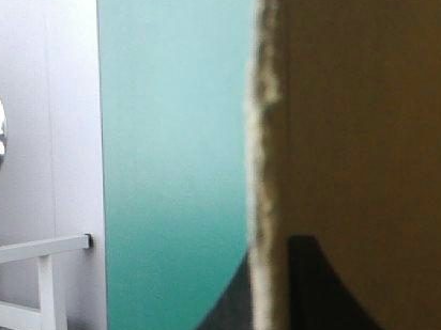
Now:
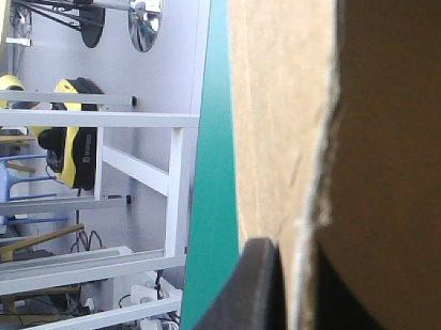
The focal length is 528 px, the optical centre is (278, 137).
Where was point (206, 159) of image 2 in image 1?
[120, 279]
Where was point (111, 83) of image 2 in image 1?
out of view
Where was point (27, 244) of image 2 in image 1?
out of view
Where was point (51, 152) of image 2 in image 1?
out of view
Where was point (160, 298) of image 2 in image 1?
out of view
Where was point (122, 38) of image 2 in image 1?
out of view
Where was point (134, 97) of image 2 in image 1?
out of view
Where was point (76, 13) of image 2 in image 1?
out of view
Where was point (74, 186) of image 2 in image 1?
out of view
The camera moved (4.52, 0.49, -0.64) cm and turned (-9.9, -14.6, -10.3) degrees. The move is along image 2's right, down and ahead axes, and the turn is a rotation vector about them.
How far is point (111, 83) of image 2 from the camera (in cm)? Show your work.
Match in image 1: out of view, so can't triangulate
Depth by eye ≈ 327.4 cm
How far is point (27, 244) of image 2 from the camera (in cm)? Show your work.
Match in image 1: out of view, so can't triangulate
Depth by eye ≈ 342.4 cm
